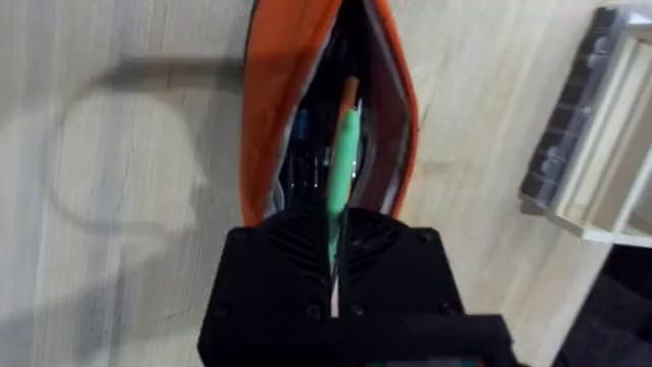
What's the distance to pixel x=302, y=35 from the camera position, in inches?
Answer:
8 inches.
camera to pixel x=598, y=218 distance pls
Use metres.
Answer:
0.34 metres.
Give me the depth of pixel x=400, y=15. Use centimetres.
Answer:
30 centimetres.
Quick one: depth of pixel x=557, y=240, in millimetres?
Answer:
434 millimetres.
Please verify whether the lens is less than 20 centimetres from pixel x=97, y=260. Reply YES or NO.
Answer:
NO.
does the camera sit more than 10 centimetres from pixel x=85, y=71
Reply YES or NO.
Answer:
YES.
